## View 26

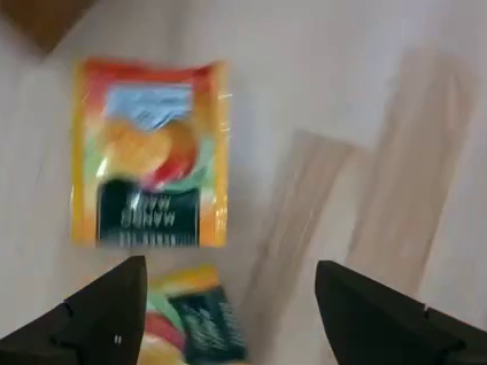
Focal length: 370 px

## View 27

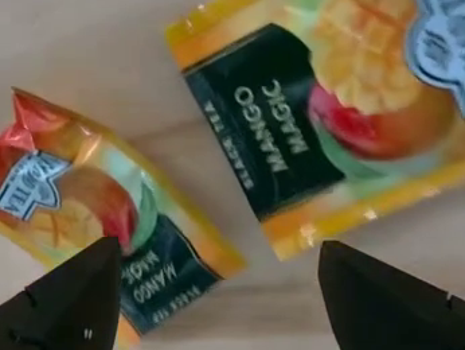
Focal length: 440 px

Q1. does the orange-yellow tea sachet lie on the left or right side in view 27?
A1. left

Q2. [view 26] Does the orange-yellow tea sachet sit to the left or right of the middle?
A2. left

